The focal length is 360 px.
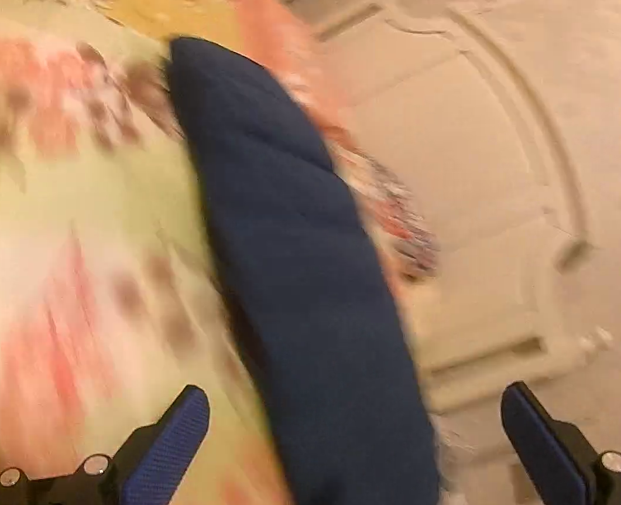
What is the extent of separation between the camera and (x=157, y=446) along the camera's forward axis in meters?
0.076

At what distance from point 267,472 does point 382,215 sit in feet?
2.071

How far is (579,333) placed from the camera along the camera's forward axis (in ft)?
2.645

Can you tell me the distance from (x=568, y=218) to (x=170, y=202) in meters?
1.032

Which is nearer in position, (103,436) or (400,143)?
(103,436)

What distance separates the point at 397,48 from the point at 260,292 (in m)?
1.319

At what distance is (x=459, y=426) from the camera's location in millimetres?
954

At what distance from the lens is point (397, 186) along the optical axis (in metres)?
0.929

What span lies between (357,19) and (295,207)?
1445 millimetres

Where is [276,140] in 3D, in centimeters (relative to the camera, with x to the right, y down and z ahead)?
(-2.3, -7.1, 22.2)

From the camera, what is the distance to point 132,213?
0.454 feet

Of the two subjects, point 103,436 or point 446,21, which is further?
point 446,21

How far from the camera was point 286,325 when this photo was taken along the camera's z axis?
17.4 cm

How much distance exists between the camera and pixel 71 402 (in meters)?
0.088

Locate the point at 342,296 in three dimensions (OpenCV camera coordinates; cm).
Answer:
(1.9, 2.7, 21.9)

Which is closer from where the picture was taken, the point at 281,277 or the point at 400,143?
the point at 281,277

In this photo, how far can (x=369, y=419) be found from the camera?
18.7 centimetres

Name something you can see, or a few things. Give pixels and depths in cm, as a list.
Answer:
- navy sleeve (299,263): 20.0 cm
